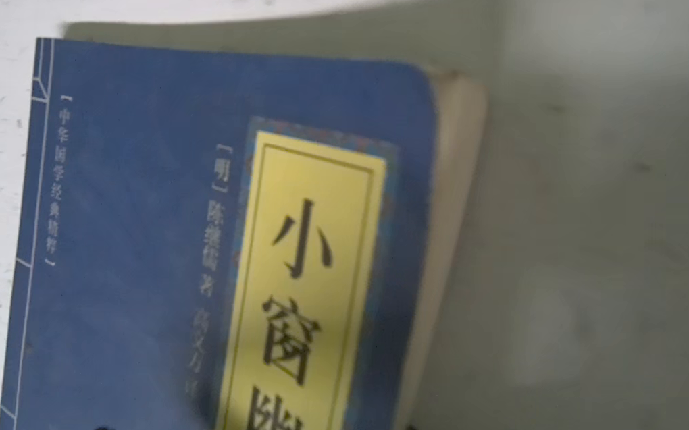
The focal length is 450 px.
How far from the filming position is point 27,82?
13.0cm

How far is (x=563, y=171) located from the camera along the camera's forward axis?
3.53 inches

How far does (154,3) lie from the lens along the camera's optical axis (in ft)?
0.367

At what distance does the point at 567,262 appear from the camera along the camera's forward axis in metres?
0.091

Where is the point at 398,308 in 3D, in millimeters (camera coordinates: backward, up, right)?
(-90, -16, 9)

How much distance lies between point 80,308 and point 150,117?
0.195ft

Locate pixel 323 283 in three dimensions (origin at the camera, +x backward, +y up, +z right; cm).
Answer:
(-9.7, -1.3, -0.5)

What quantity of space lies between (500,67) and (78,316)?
0.125 metres

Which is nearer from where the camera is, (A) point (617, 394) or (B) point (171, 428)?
(A) point (617, 394)

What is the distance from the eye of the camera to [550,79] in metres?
0.089

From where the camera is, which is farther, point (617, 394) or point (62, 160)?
point (62, 160)

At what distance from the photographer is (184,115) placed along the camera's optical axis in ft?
0.350

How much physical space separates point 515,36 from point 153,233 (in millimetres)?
91

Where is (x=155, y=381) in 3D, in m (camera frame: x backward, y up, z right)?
(-0.117, -0.042, -0.051)

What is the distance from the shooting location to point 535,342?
9.4cm

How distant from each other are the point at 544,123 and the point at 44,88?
13.1cm

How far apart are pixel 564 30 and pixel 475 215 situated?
34 mm

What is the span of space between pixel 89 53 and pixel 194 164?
0.146 feet

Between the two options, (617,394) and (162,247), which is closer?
(617,394)

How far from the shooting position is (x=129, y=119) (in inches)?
4.43

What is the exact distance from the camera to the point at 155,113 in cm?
11.0
